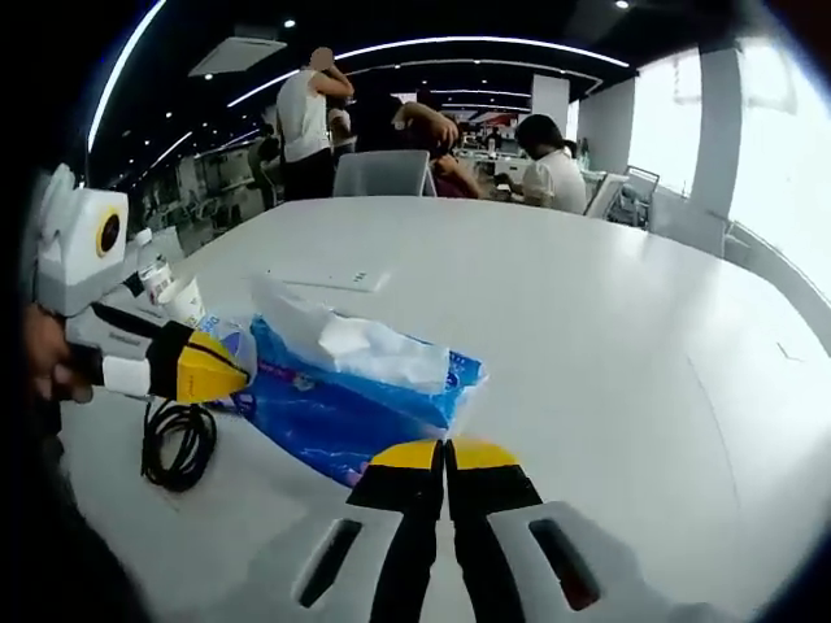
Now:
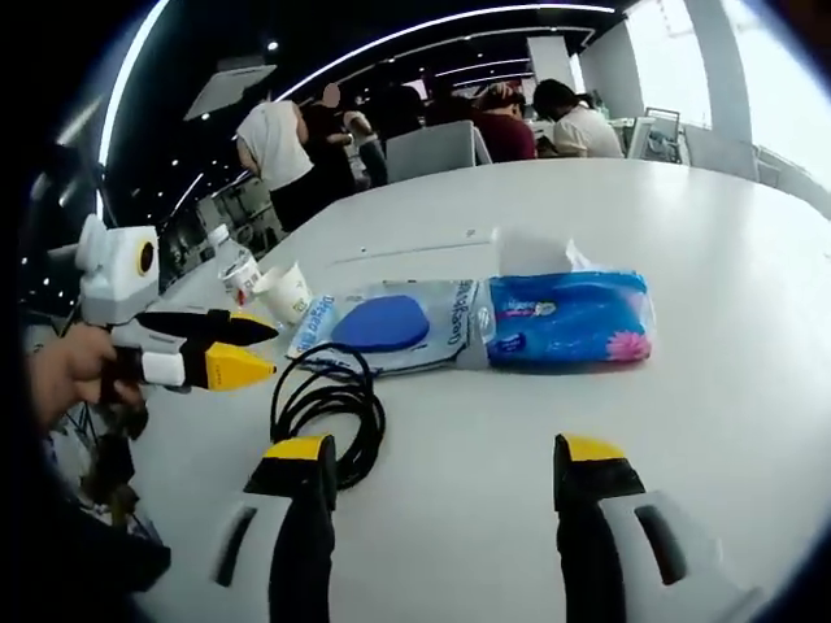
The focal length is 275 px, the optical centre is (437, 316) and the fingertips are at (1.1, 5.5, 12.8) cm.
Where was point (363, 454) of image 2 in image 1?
[193, 468]
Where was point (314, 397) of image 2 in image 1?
[174, 411]
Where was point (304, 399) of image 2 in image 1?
[167, 411]
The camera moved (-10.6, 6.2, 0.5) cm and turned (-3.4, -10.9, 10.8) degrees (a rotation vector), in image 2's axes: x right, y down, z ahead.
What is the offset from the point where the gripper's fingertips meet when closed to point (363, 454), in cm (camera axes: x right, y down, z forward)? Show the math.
Same point in image 1: (193, 468)
Lens distortion: too large to triangulate
Estimated depth ≈ 18.4 cm
Right of the camera ≈ -5.6 cm
Down from the camera ≈ 10.4 cm
From the fingertips = (right, down, depth) − fingertips = (-5.6, 10.4, 18.4) − (1.1, 5.5, 12.8) = (-6.7, 4.9, 5.6) cm
Between the fingers? no
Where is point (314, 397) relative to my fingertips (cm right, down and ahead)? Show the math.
Same point in image 1: (174, 411)
Lens distortion: too large to triangulate
Estimated depth ≈ 23.3 cm
Right of the camera ≈ -11.5 cm
Down from the camera ≈ 7.6 cm
From the fingertips = (right, down, depth) − fingertips = (-11.5, 7.6, 23.3) − (1.1, 5.5, 12.8) = (-12.6, 2.1, 10.5) cm
Between the fingers? no
